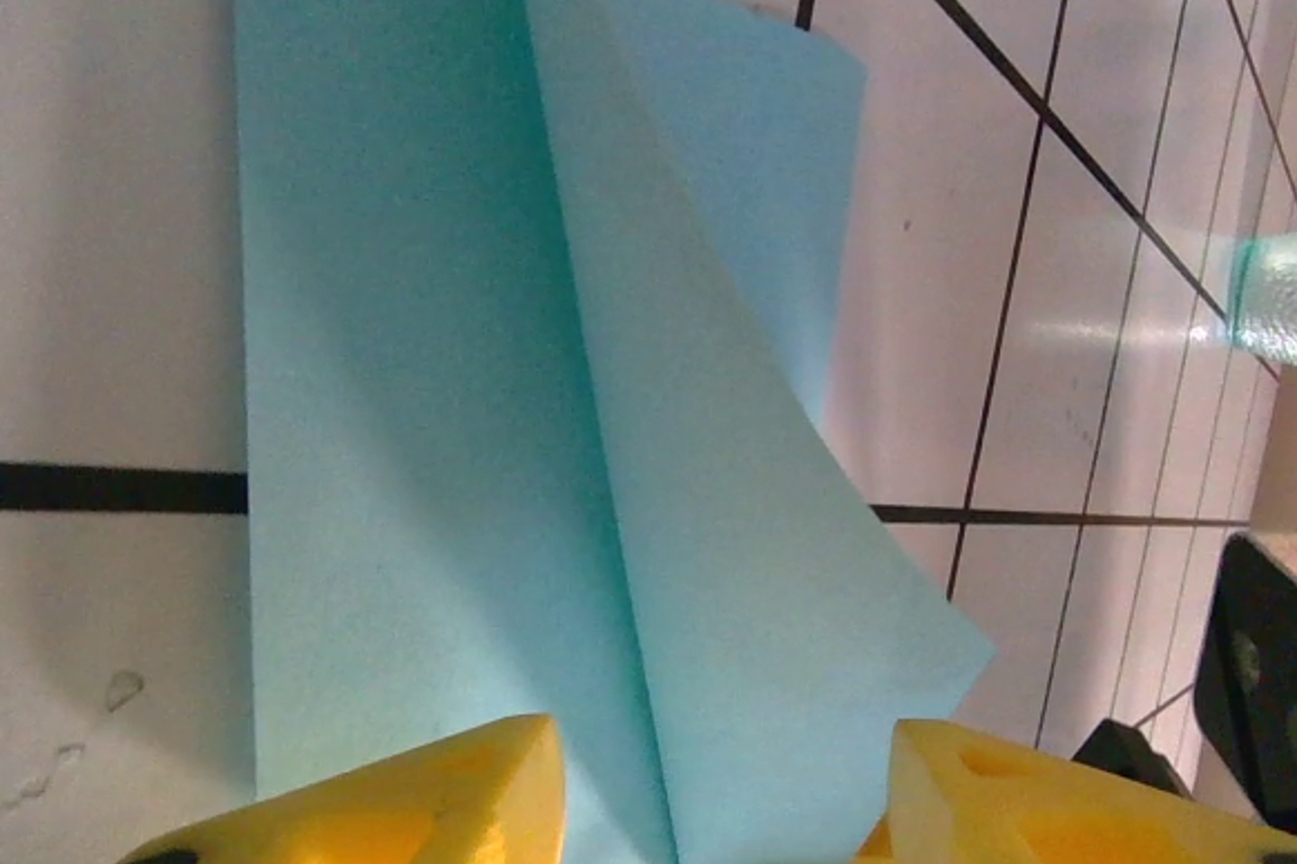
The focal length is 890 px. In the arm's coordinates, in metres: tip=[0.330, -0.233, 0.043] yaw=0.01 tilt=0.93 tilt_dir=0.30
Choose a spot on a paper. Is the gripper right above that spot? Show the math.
Paper: at (519, 467)
Where the gripper would land: (521, 667)
Offset right in the picture ≈ 0.001 m
Offset up in the picture ≈ 0.026 m
Picture right, in the arm's axes = (cos(yaw), sin(yaw)) = (cos(0.01), sin(0.01)) = (1.000, 0.010)
Picture up, in the arm's axes = (-sin(yaw), cos(yaw)) = (-0.010, 1.000)
Move = offset right · picture right + offset up · picture up = 0.001 · (1.000, 0.010) + 0.026 · (-0.010, 1.000) = (0.001, 0.026) m
New position = tip + move = (0.330, -0.233) + (0.001, 0.026) = (0.331, -0.207) m
Length of the move = √(0.001² + 0.026²) = 0.026 m
Lined up (within 0.02 m)? 0.026 ≥ 0.02, so no
